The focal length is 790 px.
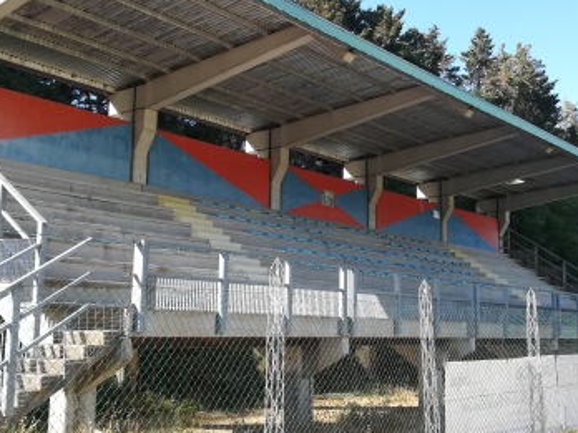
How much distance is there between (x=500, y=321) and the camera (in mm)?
17119

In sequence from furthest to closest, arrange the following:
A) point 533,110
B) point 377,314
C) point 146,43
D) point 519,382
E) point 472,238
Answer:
point 533,110 > point 472,238 > point 146,43 > point 377,314 > point 519,382

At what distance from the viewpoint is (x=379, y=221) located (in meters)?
25.9

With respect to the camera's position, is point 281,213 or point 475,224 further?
point 475,224

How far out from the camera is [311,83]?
62.6 feet

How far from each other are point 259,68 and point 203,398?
7894 millimetres

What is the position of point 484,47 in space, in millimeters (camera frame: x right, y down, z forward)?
(15817, -13733, 63519)

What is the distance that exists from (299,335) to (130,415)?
3.81m

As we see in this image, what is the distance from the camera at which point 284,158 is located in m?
22.1

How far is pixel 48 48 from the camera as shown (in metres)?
16.4

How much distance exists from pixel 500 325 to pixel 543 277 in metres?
14.4

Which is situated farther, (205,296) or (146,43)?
(146,43)

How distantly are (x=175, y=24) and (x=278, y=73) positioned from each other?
140 inches

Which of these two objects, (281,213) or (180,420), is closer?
(180,420)

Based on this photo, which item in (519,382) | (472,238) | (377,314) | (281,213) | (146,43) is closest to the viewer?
(519,382)

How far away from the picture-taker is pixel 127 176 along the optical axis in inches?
703

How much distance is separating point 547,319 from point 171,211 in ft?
30.1

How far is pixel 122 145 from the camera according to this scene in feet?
58.5

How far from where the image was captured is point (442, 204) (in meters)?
28.8

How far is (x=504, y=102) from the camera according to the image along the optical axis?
181 ft

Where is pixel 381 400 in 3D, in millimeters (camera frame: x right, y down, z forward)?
(2468, 4929, 21103)

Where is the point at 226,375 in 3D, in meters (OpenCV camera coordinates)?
(-1.52, 3.89, 19.30)

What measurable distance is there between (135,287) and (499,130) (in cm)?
1505
